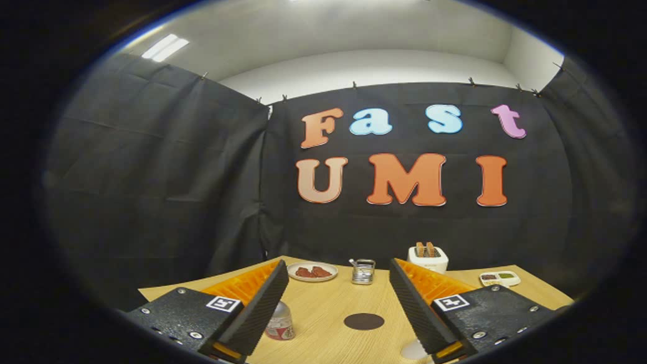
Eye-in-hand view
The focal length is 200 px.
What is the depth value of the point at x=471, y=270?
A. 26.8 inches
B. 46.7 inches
A.

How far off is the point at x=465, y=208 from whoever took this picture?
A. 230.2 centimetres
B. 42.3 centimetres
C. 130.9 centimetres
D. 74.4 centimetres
D.

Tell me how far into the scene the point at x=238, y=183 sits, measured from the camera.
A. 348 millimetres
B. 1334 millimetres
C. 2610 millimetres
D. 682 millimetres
B.

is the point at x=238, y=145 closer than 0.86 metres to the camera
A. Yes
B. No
B.

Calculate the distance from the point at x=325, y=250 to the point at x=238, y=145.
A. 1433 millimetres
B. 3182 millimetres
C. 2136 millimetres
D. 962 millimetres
D.

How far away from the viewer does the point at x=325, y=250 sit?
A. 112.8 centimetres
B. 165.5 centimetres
A.

